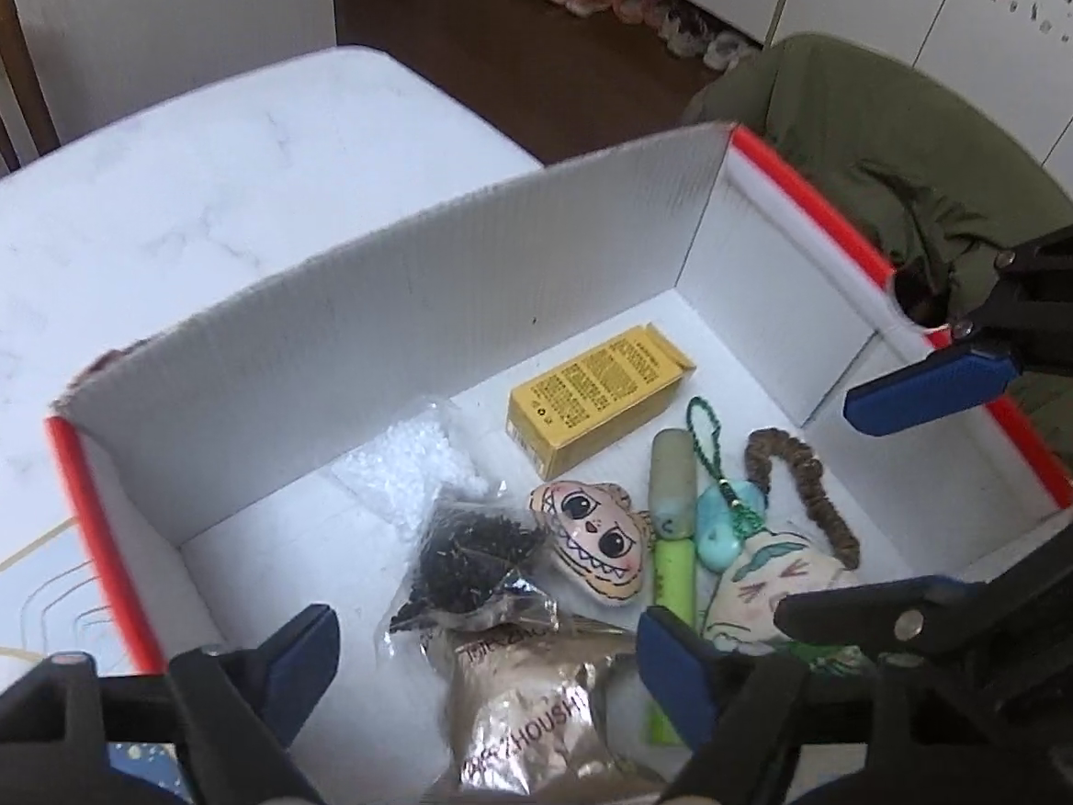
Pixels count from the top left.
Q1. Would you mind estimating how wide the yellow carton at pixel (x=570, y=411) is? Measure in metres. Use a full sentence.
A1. The width of the yellow carton at pixel (x=570, y=411) is 0.039m.

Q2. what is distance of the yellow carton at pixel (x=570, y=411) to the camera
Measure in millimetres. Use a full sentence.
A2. The distance from the camera to the yellow carton at pixel (x=570, y=411) is 273mm.

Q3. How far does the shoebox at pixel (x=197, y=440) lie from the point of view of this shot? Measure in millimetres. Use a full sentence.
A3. The estimated depth of the shoebox at pixel (x=197, y=440) from the camera is 225mm.

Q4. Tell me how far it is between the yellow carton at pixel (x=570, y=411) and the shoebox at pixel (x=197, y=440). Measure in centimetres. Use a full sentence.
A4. As the crow flies, the yellow carton at pixel (x=570, y=411) to the shoebox at pixel (x=197, y=440) is 14.3cm.

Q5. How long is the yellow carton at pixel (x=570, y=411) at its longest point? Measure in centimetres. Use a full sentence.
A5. Taking its longest dimension, the yellow carton at pixel (x=570, y=411) measures about 8.0cm.

